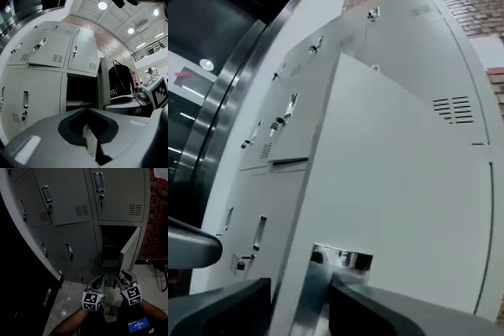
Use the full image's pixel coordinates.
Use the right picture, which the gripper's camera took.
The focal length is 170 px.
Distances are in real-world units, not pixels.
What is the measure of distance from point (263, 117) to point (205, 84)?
0.504 metres

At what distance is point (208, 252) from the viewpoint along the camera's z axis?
101mm

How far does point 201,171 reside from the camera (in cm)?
61.5

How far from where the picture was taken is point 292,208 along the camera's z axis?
0.409 m

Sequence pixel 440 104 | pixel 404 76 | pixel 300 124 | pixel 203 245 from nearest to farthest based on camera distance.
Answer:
pixel 203 245 < pixel 440 104 < pixel 404 76 < pixel 300 124

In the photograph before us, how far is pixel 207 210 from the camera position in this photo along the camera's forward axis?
61.3cm

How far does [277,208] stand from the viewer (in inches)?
17.55

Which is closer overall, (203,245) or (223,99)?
(203,245)

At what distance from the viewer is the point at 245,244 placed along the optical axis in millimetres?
466

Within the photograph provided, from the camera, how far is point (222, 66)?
895mm

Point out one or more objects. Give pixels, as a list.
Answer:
- locker door [417, 178]

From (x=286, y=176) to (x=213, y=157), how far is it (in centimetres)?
46.3

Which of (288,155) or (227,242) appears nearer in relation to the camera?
(288,155)

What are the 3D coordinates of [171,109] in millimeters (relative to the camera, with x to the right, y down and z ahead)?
(-865, -377, 665)

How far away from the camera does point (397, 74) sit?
390 millimetres

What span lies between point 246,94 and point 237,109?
0.371ft

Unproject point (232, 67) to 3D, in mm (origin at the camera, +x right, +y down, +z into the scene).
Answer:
(-647, -701, 942)

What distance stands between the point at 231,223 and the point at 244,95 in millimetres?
666
